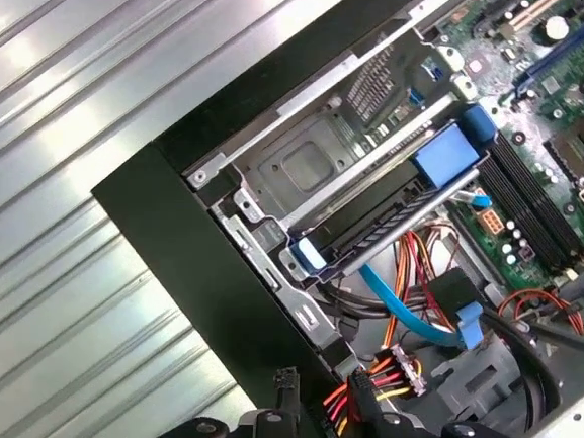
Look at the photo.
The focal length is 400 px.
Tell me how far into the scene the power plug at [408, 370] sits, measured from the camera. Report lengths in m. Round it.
0.18 metres

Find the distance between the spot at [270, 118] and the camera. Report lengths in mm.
183 millimetres

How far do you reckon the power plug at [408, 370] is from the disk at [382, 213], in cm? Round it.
7 centimetres

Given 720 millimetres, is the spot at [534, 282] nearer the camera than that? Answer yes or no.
Yes

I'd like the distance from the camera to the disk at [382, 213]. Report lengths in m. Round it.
0.20 metres

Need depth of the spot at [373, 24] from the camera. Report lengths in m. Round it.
0.18 metres

